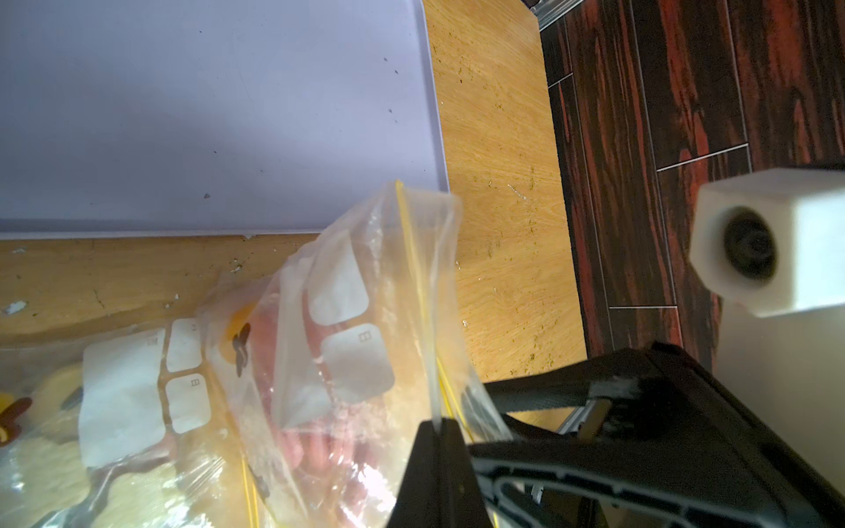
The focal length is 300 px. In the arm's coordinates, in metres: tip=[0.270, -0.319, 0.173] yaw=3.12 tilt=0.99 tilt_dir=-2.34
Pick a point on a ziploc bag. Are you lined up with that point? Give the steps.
Ziploc bag: pixel (121, 444)
Going straight down, the gripper lands at: (268, 378)
Offset right in the picture ≈ -0.069 m
Offset up in the picture ≈ -0.017 m
Picture right, in the arm's axes = (cos(yaw), sin(yaw)) = (cos(3.12), sin(3.12)) = (-1.000, 0.022)
Picture up, in the arm's axes = (-sin(yaw), cos(yaw)) = (-0.022, -1.000)
Move = offset right × picture right + offset up × picture up = -0.069 × (-1.000, 0.022) + (-0.017) × (-0.022, -1.000) = (0.069, 0.015) m
New position = tip + move = (0.270, -0.319) + (0.069, 0.015) = (0.339, -0.304) m
Distance to move = √(0.069² + 0.015²) = 0.071 m
Lined up (within 0.02 m)? 0.071 ≥ 0.02, so no
